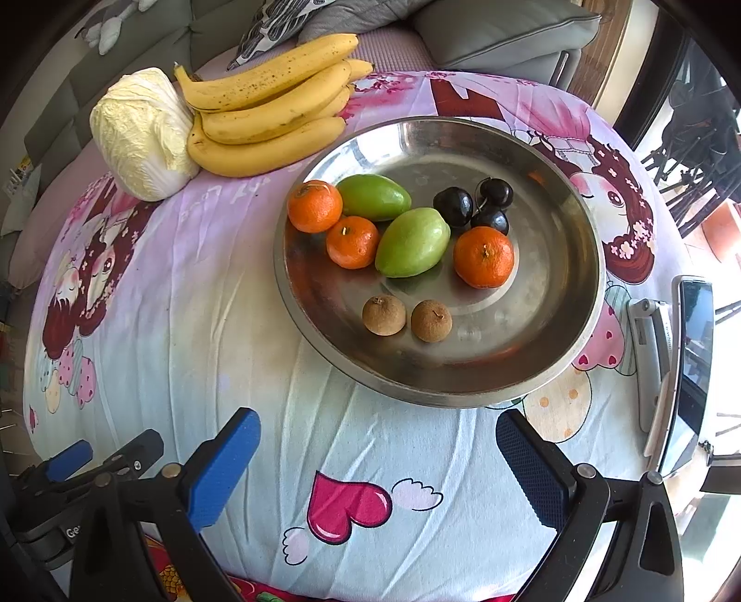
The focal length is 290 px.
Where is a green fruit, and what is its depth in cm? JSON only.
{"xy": [412, 243], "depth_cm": 16.9}
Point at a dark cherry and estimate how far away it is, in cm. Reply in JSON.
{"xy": [454, 203], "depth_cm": 18.4}
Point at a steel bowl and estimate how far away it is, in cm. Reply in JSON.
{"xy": [515, 335], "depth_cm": 17.7}
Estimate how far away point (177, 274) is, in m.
0.222
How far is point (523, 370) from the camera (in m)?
0.151
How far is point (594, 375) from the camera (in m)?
0.159
